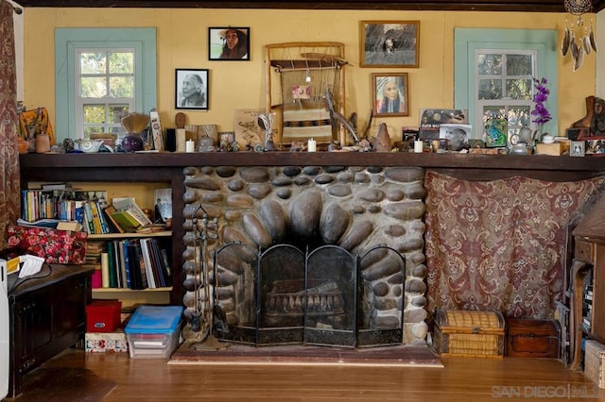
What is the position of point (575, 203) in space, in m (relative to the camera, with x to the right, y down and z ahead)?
(1.86, 0.02, 3.66)

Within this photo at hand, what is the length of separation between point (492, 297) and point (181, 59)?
279 cm

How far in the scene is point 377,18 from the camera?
13.0 ft

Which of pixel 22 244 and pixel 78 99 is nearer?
pixel 22 244

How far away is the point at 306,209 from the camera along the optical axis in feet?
11.9

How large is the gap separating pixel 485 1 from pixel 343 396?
2924mm

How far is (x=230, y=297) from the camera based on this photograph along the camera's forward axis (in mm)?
3680

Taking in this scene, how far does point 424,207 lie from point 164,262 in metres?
1.87

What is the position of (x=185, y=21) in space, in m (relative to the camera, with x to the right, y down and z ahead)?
(-0.86, -1.33, 3.96)

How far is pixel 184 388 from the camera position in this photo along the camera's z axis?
2965 millimetres

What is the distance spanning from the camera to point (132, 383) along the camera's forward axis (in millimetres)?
3041

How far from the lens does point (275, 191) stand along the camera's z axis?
3.70 metres

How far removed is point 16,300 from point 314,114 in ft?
7.43

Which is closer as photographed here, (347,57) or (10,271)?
(10,271)

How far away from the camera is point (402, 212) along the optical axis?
11.9 feet

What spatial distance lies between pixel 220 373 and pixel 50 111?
2.30m

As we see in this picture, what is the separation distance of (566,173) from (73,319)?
3.41 m

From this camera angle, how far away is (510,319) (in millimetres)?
3623

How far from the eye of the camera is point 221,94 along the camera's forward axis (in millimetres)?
3980

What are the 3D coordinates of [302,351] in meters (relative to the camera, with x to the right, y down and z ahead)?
(0.00, 0.98, 3.48)
